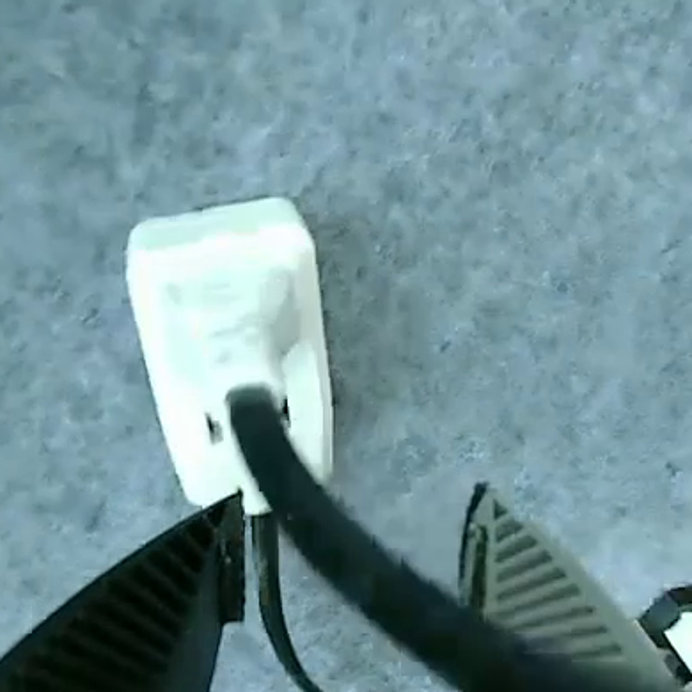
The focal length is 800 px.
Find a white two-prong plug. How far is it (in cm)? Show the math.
Location: (222, 277)
Endpoints: (150, 374), (325, 345)
Apparent span = sqrt((325 - 150)^2 + (374 - 345)^2) = 177 px
Actual span ≈ 2.9 cm
Depth = focal length * actual span / apparent span = 800 * 2.9 / 177 = 13.1 cm
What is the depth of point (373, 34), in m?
0.125
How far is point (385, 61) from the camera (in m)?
0.128
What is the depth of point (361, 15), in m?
0.123
